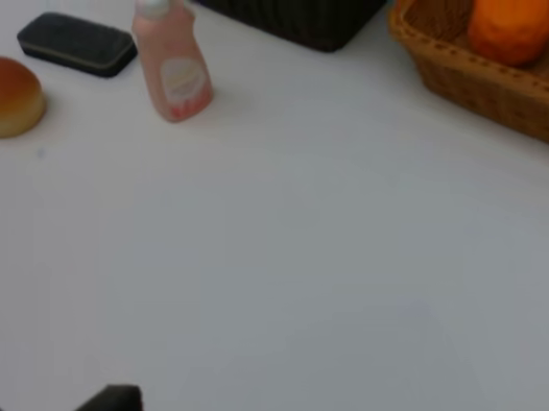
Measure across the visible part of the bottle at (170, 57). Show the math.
True size ≈ 4.9 cm
Edges: (142, 64), (199, 50)
Size in the image = √((199 − 142)² + (64 − 50)²) = 59 px
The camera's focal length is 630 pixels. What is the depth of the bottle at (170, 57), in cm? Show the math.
Depth = focal length × true size ÷ size in the image = 630 × 4.9 ÷ 59 = 52.3 cm
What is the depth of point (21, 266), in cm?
46.2
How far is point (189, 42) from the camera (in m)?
0.513
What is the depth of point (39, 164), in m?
0.523
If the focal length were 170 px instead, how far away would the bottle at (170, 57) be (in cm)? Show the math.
Depth = focal length × true size ÷ size in the image = 170 × 4.9 ÷ 59 = 14.1 cm
